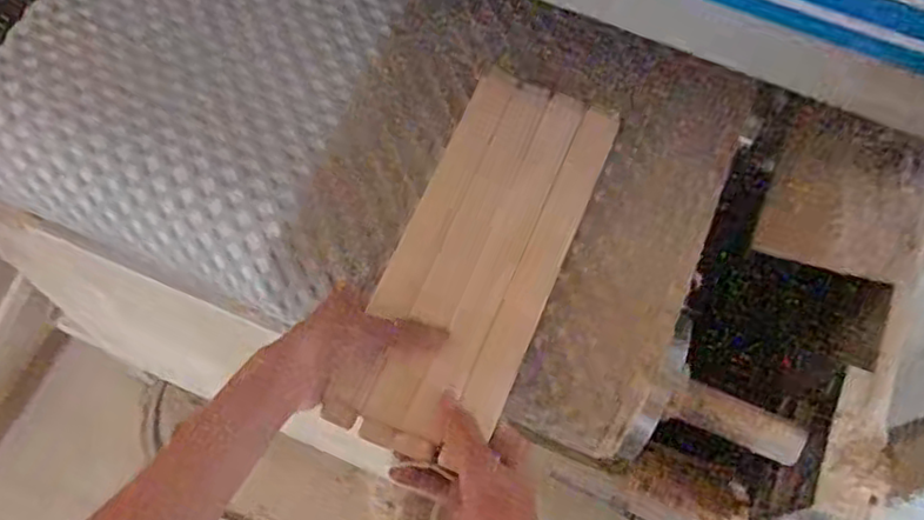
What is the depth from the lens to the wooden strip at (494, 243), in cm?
59.4
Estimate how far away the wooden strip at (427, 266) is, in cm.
59.8
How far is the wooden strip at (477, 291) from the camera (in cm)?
59.6
